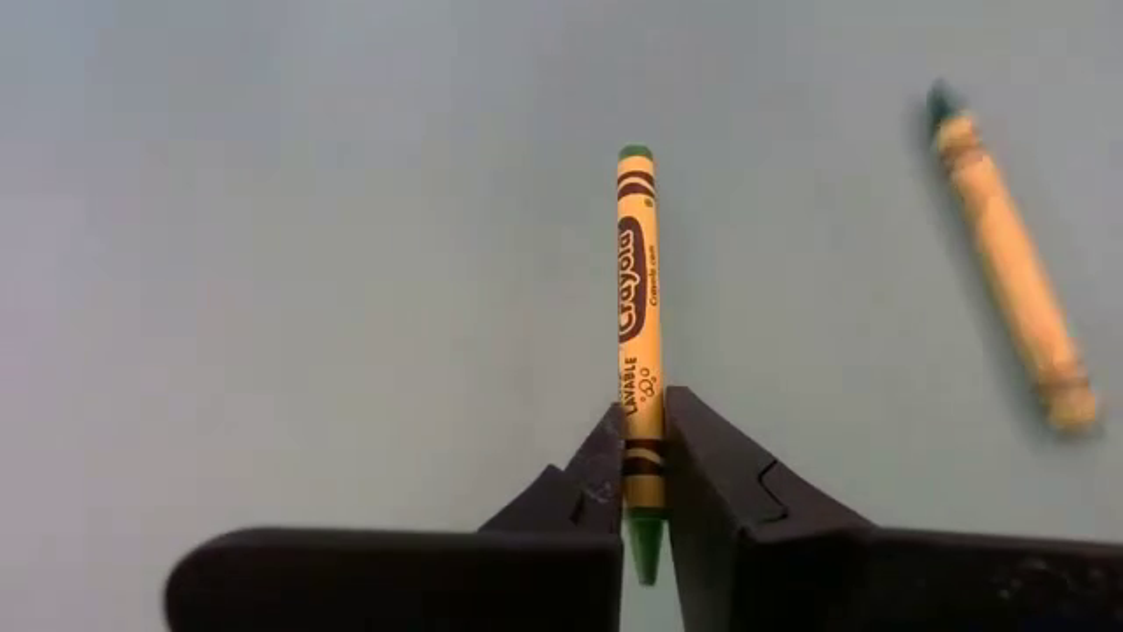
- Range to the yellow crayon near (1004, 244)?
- 138 mm.
